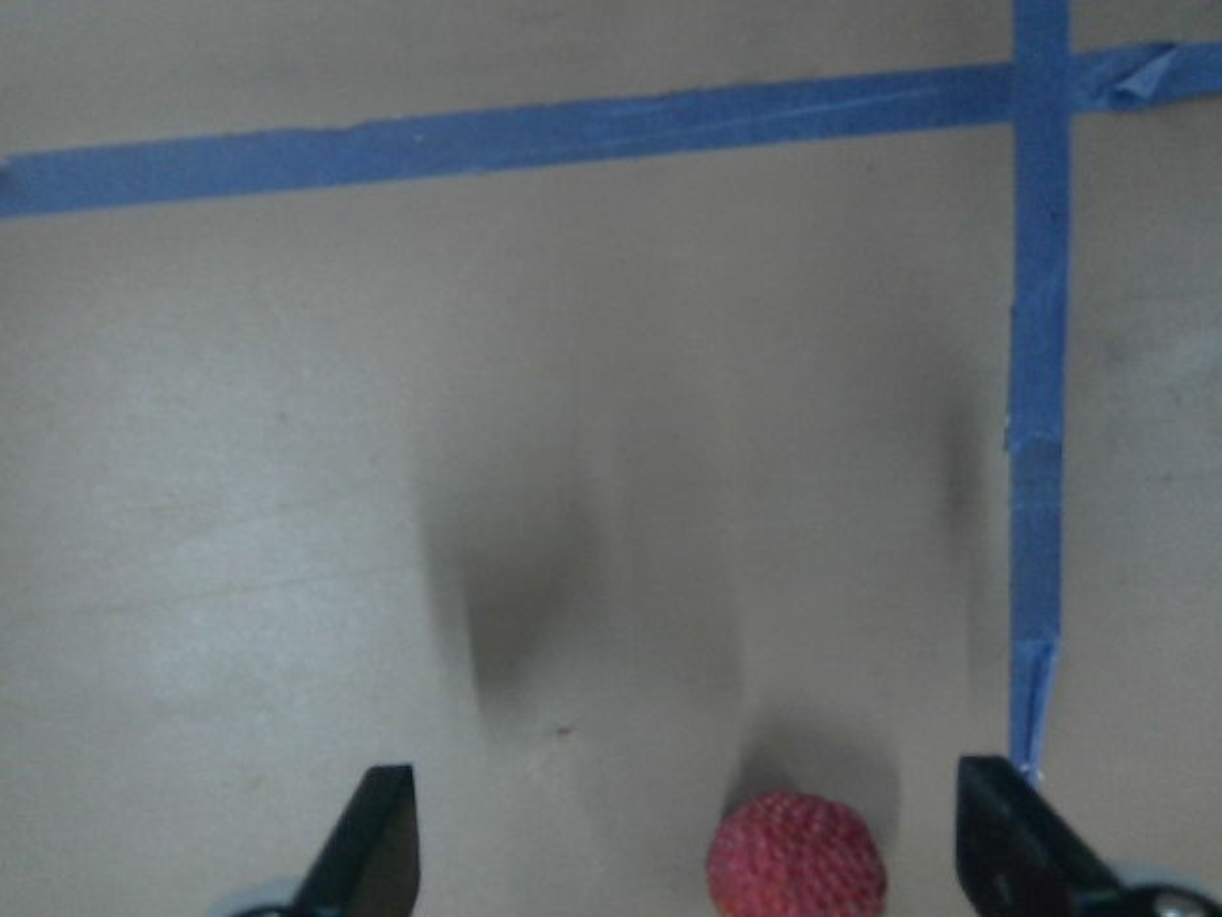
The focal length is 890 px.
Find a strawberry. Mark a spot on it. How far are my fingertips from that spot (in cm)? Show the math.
Where the fingertips would meet: at (681, 780), depth ≈ 16.0 cm
Strawberry: at (795, 854), depth ≈ 15.5 cm
Forward = object depth − fingertip depth = 15.5 − 16.0 = -0.5 cm
Right of the fingertips ≈ 2.0 cm
Down from the fingertips ≈ 1.1 cm
Total distance = √(forward² + right² + down²) = √((-0.5)² + 2.0² + 1.1²) = 2.3 cm
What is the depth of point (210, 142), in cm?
14.6
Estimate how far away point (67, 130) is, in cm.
14.5
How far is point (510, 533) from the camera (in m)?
0.162
